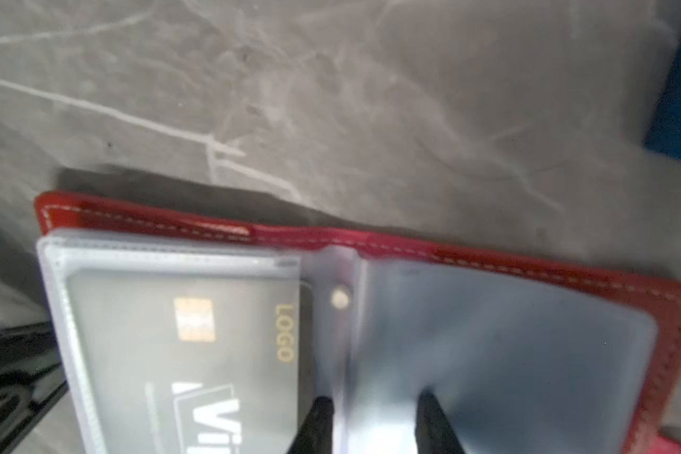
<question>What's the distance between the gripper's fingertips and the grey VIP card @ (191, 348)?</question>
<answer>4.7 centimeters</answer>
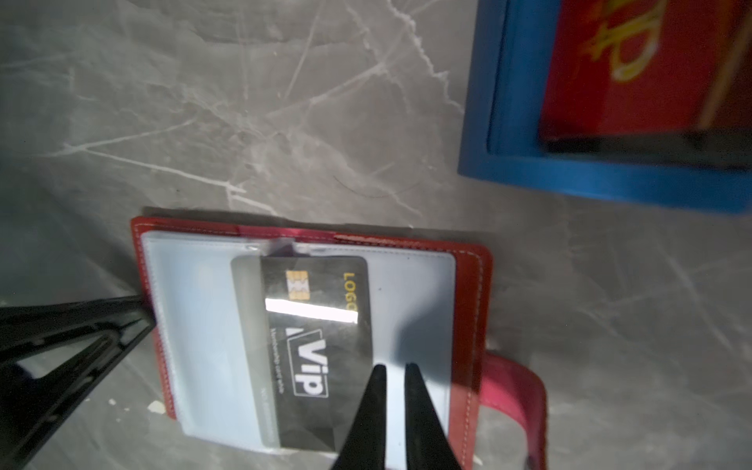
<question>What's the distance between the gripper's fingertips and the dark grey plastic VIP card @ (317, 302)?</question>
<answer>3.8 centimeters</answer>
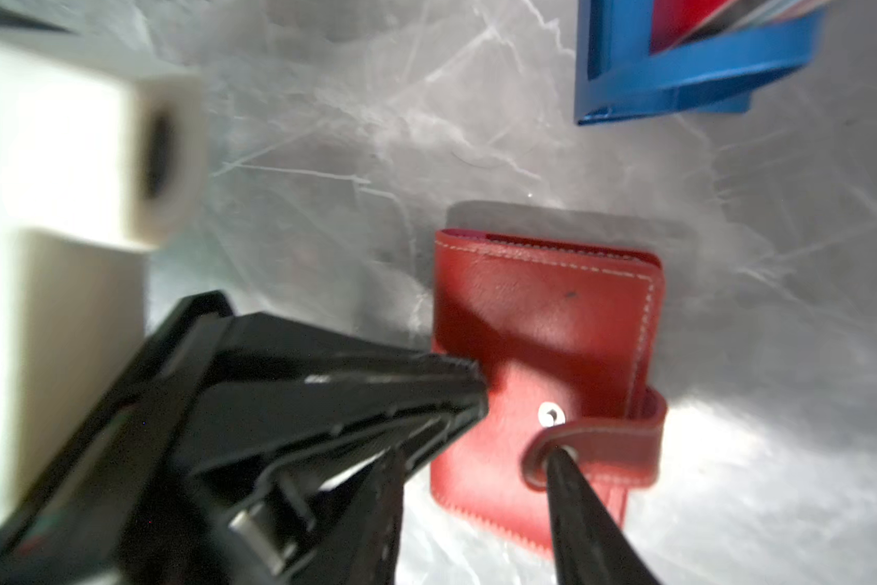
<question>What's the distance between the gripper's fingertips and the blue card rack @ (631, 82)?</question>
<answer>9.6 centimeters</answer>
